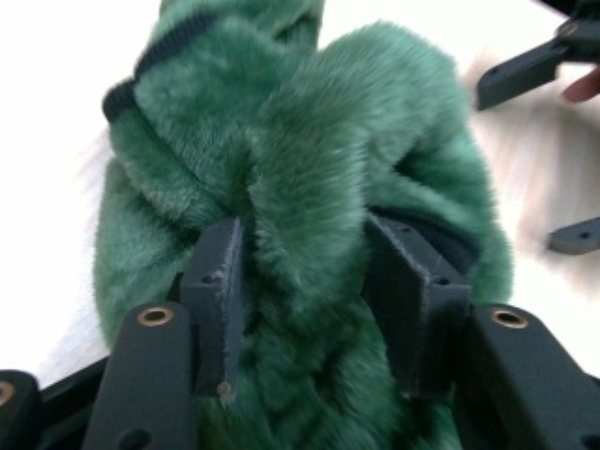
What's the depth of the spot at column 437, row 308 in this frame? About 2.9 inches
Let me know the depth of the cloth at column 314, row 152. About 3.9 inches
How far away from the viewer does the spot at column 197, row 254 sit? About 3.2 inches
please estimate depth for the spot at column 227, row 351 About 3.0 inches
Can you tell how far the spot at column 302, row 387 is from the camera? About 4.1 inches
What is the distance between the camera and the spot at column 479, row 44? About 10.5 inches
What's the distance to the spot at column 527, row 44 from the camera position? About 11.1 inches
